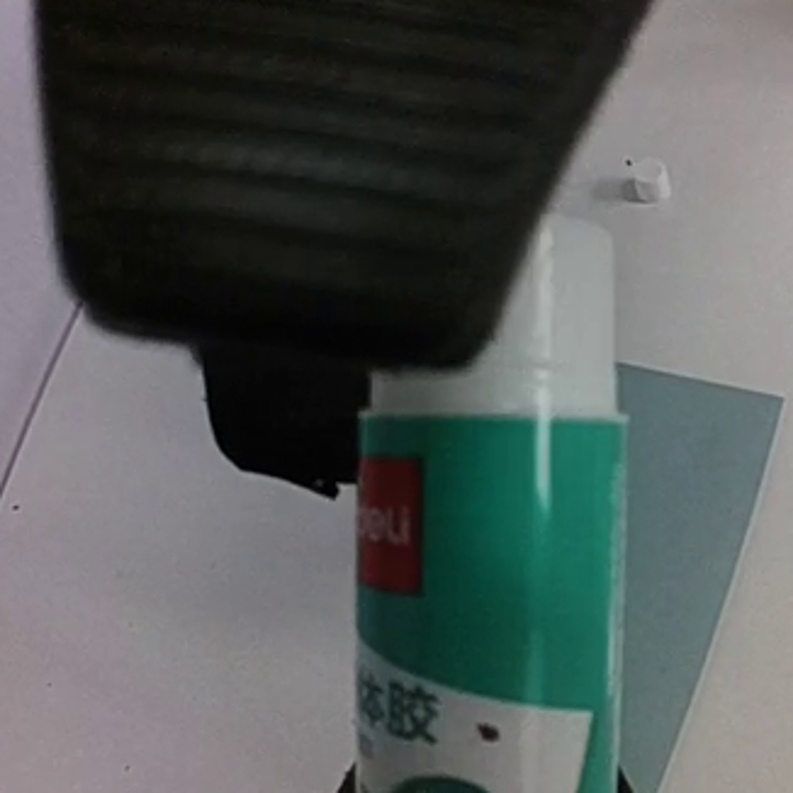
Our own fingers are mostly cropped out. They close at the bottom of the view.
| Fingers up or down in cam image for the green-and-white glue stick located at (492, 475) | up |
